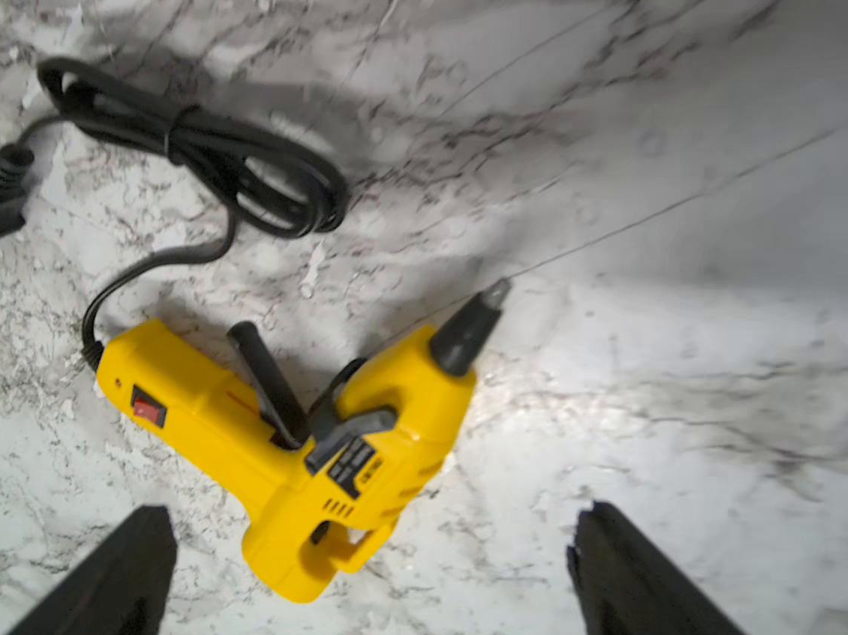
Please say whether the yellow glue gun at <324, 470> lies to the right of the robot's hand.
No.
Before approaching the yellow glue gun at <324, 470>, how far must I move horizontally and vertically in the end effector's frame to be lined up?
Left: 0.016 metres / down: 0.033 metres.
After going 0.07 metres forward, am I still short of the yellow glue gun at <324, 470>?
No.
